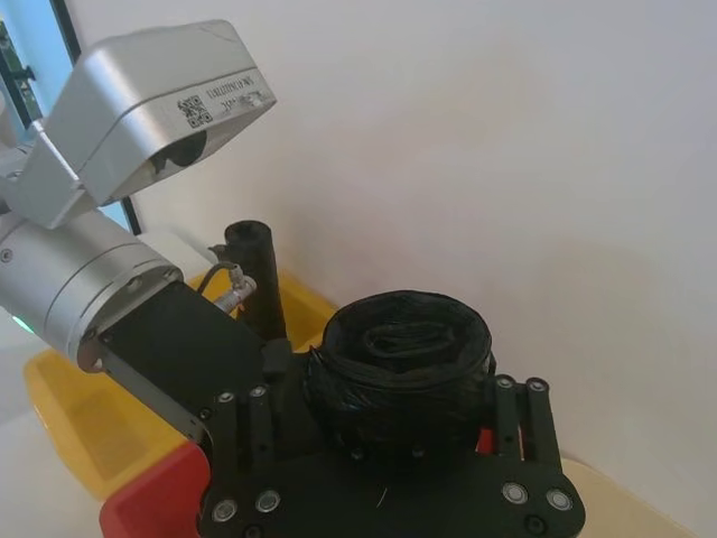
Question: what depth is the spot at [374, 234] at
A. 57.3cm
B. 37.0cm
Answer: B. 37.0cm

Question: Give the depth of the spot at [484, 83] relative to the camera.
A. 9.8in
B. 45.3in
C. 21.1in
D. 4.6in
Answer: A. 9.8in

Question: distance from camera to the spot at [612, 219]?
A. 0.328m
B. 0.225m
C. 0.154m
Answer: B. 0.225m

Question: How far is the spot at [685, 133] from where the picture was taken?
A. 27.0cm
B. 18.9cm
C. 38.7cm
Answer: B. 18.9cm

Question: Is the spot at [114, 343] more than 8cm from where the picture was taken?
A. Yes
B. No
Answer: A. Yes

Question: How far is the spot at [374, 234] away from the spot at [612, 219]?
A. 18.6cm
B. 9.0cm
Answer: A. 18.6cm

